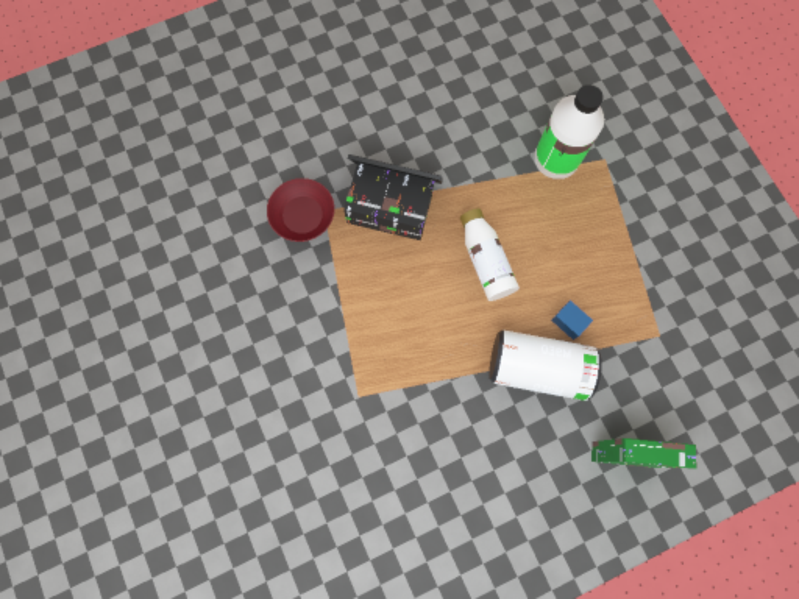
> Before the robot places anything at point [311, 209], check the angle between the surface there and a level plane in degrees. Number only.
1
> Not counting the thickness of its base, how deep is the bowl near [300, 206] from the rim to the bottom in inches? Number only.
0.7
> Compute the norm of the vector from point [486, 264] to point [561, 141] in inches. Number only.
7.0
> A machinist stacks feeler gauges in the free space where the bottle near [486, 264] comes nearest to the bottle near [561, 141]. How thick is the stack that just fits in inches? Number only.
4.3
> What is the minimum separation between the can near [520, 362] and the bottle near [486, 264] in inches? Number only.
1.8
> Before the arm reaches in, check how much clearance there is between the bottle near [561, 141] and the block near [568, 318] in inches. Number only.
7.0
